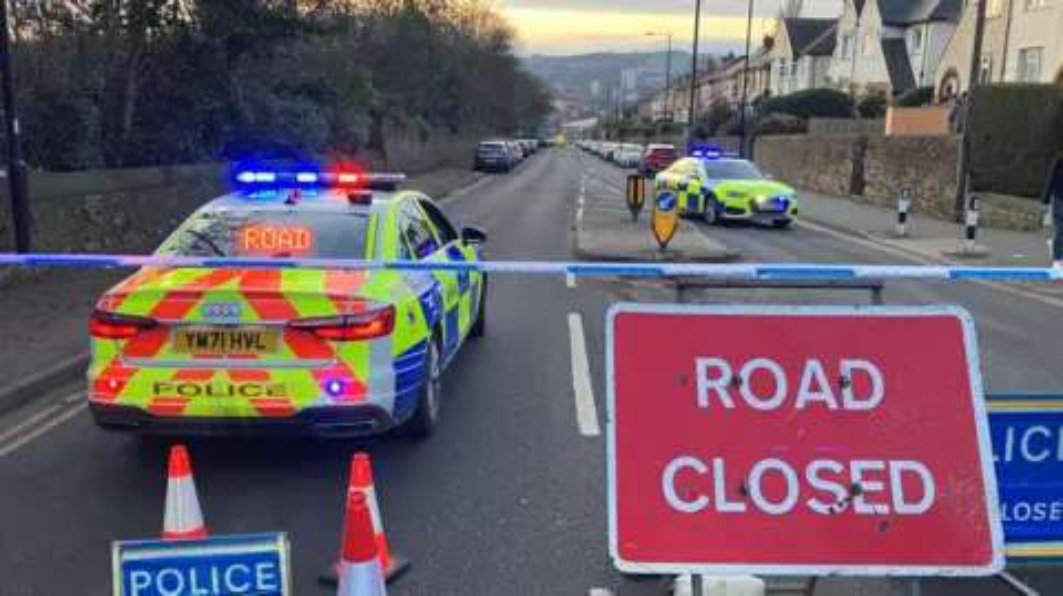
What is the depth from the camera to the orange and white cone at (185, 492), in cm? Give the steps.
Opposite edges: (185, 446), (184, 539)
Actual size parallel to the image plane ≈ 35.7 cm
Size in the image = √((185 − 184)² + (539 − 446)²) = 93 px
Focal length ≈ 910 px
Distance = focal length × actual size / size in the image = 910 × 35.7 / 93 = 349.3 cm
